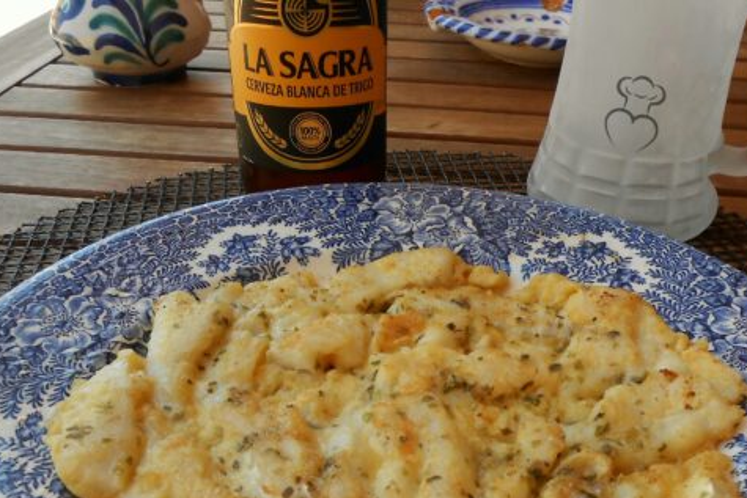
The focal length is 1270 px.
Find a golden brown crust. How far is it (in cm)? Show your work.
Position in the image: (403, 462)
Opposite edges: (58, 467), (724, 457)
Span in the image = sqrt((724 - 58)^2 + (467 - 457)^2) = 666 px
Real span: about 17.0 cm
Distance from the camera = focal length * real span / span in the image = 1270 * 17.0 / 666 = 32.4 cm
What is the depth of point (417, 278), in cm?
37.6
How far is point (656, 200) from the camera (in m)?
0.436
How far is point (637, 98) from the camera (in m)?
0.416
